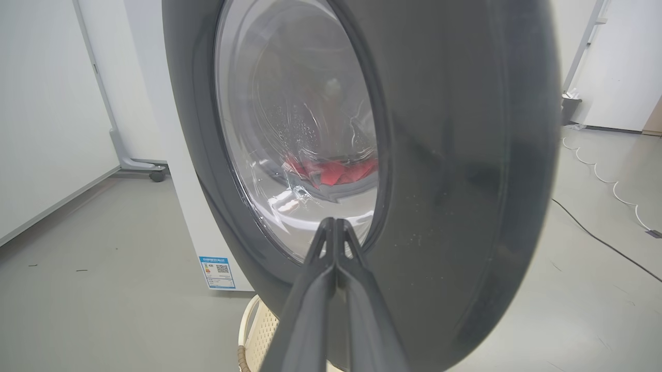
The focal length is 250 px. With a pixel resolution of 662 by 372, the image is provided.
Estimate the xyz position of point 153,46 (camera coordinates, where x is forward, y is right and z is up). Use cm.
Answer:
(33.8, -24.4, 18.5)

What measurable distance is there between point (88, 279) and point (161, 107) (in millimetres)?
530

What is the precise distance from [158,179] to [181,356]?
0.734m

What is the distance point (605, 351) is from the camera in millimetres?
502

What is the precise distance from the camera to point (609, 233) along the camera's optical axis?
2.863 feet

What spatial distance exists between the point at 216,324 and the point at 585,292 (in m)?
0.922

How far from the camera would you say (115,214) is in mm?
805

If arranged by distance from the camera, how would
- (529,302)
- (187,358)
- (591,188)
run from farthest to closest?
(591,188), (529,302), (187,358)

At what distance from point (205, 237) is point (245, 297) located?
189 millimetres

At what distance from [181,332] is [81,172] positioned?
24.28 inches

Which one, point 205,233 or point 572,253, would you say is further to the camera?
point 572,253

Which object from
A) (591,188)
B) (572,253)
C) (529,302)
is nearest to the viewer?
(529,302)

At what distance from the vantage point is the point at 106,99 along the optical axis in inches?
30.88

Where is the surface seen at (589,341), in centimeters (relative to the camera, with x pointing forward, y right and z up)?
(52.1, 57.0, -35.6)

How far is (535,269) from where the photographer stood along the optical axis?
0.713 metres

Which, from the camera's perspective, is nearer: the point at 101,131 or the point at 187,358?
the point at 187,358

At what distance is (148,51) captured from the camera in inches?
13.41

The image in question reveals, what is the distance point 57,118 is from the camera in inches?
25.81

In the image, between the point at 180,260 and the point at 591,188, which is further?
the point at 591,188

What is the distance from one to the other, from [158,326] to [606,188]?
1863 millimetres

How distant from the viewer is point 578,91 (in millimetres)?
2152

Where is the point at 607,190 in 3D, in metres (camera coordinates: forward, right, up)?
(1.172, 1.342, -0.047)

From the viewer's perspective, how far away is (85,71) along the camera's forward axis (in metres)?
0.703
